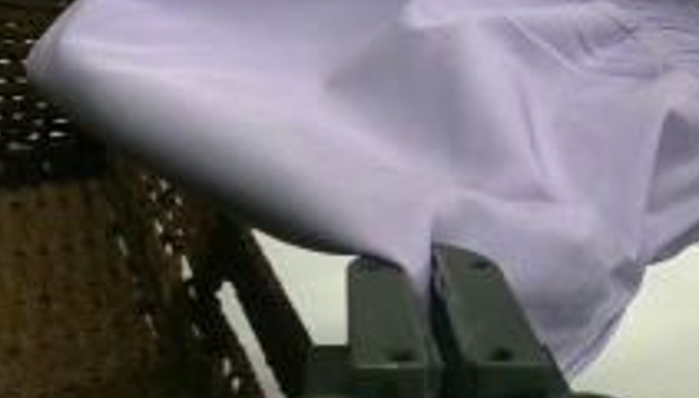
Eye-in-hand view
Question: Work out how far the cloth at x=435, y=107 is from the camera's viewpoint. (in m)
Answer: approximately 0.161m

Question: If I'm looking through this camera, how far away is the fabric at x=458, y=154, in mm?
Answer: approximately 155mm

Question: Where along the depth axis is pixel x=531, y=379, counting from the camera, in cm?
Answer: approximately 7.8cm

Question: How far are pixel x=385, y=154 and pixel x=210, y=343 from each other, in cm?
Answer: approximately 17.9cm

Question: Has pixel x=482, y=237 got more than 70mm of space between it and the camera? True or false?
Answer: true

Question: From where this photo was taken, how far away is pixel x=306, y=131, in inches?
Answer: approximately 5.7in

